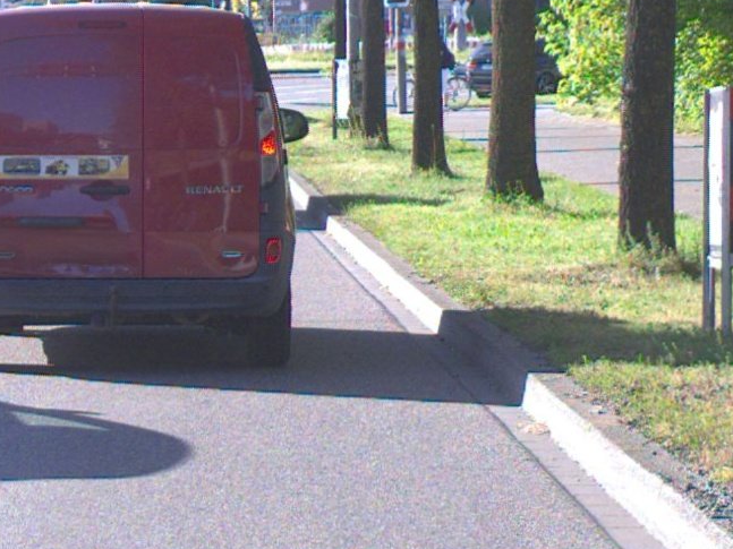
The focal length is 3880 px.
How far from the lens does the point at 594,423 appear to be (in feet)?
50.2

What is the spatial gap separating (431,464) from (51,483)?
159cm

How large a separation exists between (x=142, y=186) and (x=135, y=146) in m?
0.18

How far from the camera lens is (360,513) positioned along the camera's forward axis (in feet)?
42.9

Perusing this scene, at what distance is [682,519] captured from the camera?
12.5m

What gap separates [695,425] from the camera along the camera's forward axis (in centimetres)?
1407

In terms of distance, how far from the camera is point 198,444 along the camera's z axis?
15.1m

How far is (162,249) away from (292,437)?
2.59 m

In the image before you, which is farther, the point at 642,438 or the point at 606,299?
the point at 606,299

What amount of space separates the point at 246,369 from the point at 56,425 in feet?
10.6

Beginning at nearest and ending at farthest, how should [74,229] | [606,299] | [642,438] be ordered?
[642,438] → [74,229] → [606,299]

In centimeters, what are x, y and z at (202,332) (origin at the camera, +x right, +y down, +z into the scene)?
(-80, 28, 1894)

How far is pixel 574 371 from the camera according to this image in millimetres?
16904

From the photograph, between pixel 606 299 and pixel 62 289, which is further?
pixel 606 299

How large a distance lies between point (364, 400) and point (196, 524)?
15.6ft

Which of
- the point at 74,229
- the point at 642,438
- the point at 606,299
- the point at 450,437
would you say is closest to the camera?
the point at 642,438

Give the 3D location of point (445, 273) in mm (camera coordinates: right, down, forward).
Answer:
(514, -7, 25456)

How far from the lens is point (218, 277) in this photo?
59.3 feet

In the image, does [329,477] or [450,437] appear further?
[450,437]

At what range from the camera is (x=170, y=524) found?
1265 centimetres

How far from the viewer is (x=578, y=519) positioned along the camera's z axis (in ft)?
42.3

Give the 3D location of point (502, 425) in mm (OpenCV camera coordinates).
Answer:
(559, 616, 16083)

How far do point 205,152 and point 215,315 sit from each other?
754 mm
